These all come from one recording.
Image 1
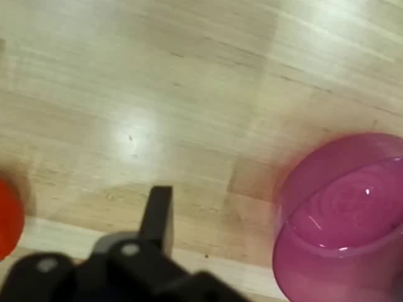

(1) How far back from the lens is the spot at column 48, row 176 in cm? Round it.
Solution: about 26 cm
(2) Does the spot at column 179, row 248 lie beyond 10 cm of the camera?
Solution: yes
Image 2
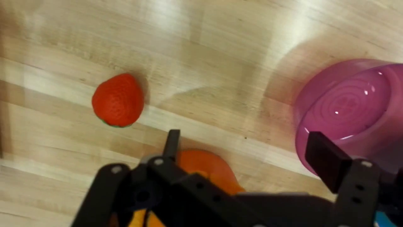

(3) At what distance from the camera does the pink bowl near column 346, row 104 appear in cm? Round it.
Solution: about 23 cm
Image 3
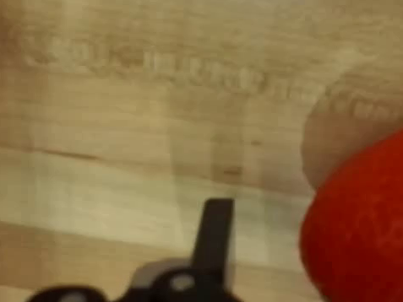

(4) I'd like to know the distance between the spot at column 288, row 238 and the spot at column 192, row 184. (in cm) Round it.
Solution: about 3 cm
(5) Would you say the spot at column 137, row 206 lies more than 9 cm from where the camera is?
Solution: yes
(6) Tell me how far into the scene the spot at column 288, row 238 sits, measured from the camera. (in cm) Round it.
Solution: about 17 cm
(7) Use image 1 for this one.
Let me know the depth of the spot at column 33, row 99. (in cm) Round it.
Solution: about 24 cm
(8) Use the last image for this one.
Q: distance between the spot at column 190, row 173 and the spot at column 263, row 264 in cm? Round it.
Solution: about 4 cm
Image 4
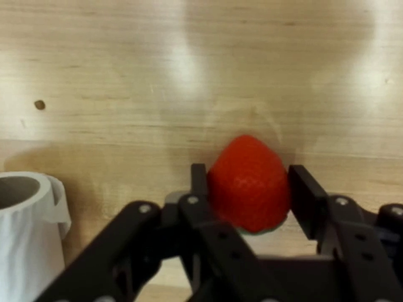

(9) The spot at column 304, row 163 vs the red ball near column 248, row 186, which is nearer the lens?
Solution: the red ball near column 248, row 186
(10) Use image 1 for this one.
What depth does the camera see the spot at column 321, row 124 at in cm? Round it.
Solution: about 25 cm
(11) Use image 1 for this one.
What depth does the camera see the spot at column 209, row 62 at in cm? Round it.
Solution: about 23 cm
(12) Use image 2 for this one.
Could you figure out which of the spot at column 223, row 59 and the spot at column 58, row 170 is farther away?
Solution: the spot at column 58, row 170
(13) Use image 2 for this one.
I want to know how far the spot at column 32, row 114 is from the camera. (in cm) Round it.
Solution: about 25 cm
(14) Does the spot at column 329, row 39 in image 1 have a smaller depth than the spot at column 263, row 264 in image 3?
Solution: no
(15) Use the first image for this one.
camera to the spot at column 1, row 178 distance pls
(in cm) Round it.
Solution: about 26 cm
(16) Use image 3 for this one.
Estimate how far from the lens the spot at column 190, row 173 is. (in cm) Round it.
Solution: about 17 cm
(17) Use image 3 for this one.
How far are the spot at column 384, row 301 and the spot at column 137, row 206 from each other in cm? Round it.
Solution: about 8 cm
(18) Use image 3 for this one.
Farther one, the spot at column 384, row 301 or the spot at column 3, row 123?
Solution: the spot at column 3, row 123
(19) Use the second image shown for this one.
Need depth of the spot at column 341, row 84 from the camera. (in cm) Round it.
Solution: about 21 cm
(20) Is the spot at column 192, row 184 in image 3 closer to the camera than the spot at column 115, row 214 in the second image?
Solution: no
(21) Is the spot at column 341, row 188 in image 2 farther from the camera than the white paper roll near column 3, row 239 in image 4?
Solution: no
